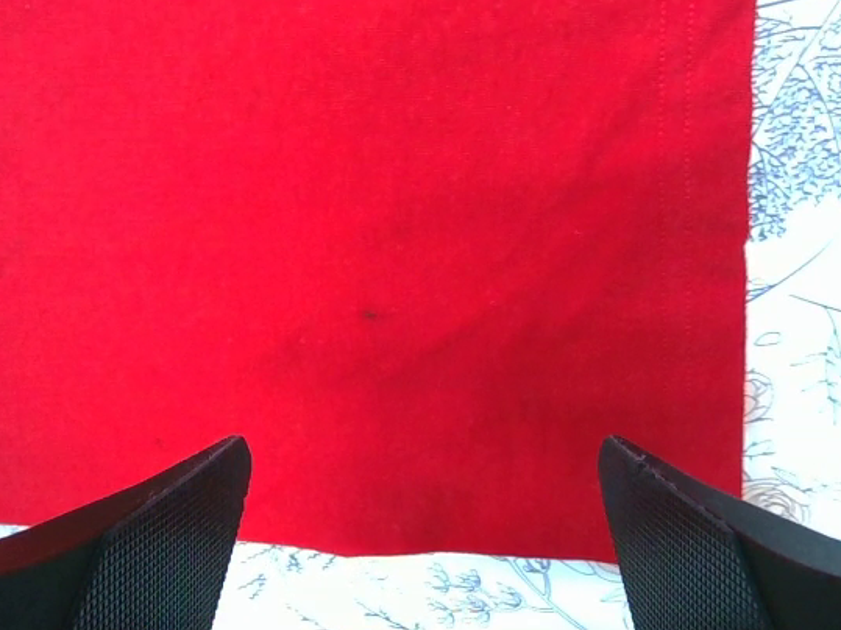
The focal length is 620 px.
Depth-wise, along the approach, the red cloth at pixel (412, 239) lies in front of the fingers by 2.8 inches.
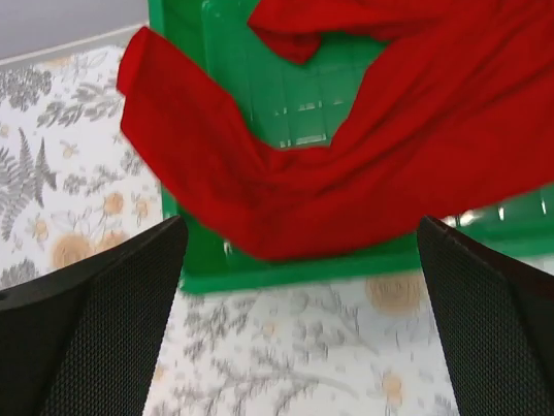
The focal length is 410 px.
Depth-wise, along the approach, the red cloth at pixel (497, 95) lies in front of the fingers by 5.0 inches.
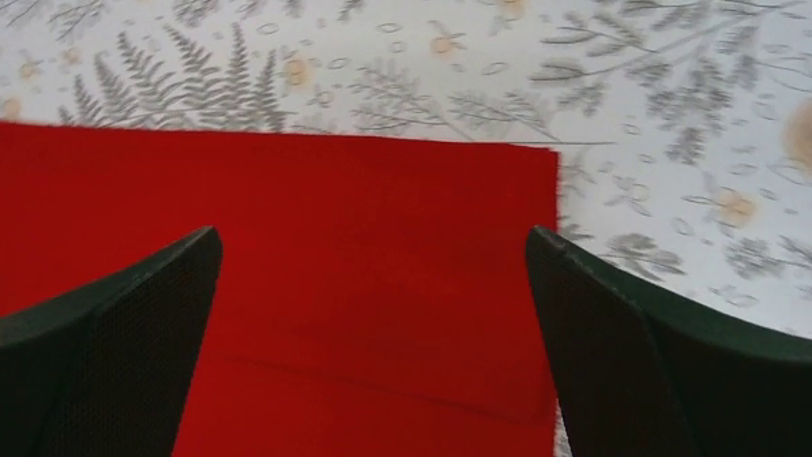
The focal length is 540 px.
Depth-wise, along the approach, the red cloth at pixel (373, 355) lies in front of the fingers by 0.7 inches.
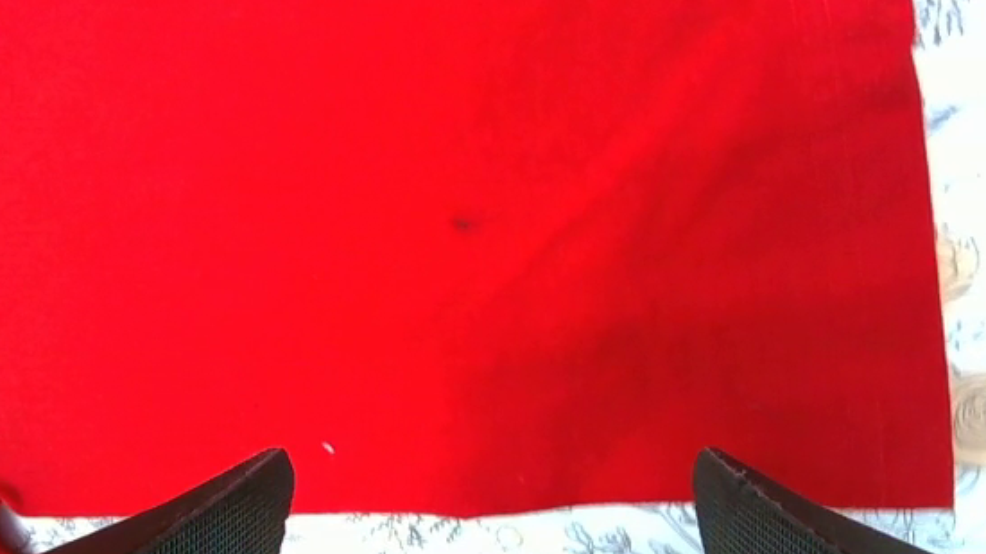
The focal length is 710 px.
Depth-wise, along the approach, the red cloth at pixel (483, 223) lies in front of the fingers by 3.0 inches.
